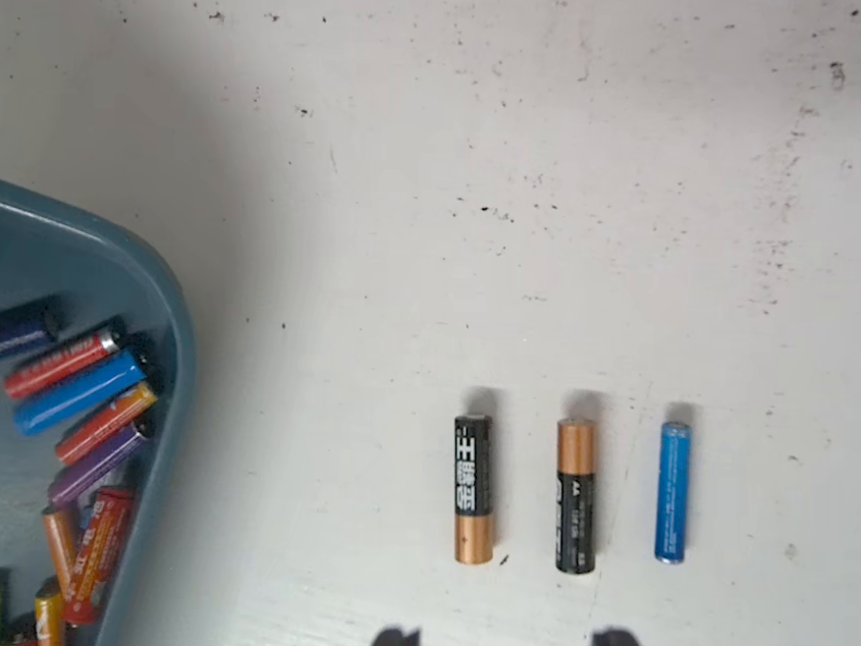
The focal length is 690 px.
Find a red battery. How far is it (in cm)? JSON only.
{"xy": [94, 346], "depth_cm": 28.0}
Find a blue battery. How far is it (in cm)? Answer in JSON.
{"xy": [671, 495], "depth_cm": 23.2}
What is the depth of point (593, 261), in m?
0.249
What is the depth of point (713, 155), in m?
0.241
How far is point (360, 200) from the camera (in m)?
0.271
